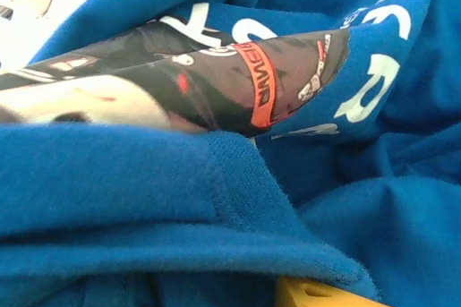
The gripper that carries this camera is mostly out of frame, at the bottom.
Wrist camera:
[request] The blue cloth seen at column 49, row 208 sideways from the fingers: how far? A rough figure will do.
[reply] Around 3 cm to the left.
